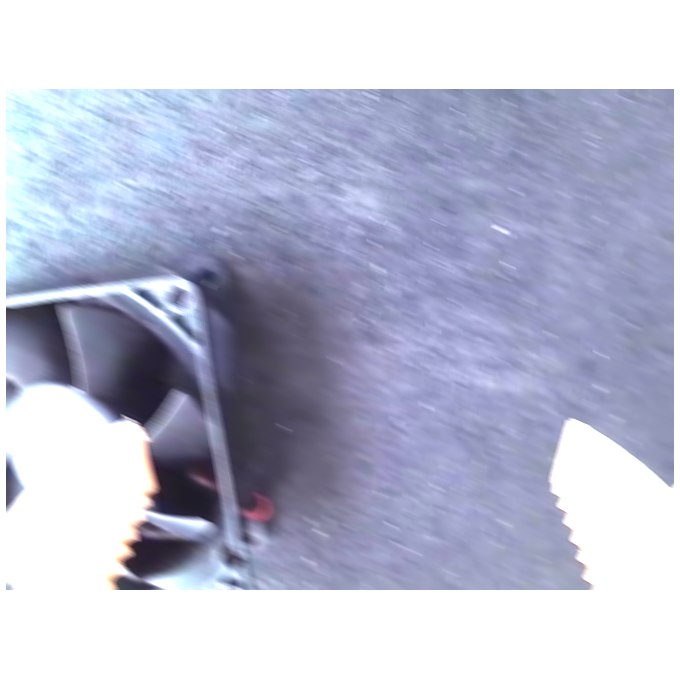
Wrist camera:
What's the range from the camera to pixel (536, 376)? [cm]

16.0

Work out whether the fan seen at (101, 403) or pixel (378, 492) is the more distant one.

pixel (378, 492)

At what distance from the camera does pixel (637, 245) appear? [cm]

14.8

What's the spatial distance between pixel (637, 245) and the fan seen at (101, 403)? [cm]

15.6

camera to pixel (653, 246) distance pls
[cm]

14.8

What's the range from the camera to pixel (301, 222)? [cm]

14.8

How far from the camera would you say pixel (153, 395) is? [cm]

14.3

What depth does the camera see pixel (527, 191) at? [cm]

14.5

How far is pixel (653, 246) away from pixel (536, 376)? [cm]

5.5

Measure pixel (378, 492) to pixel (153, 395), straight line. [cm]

7.4

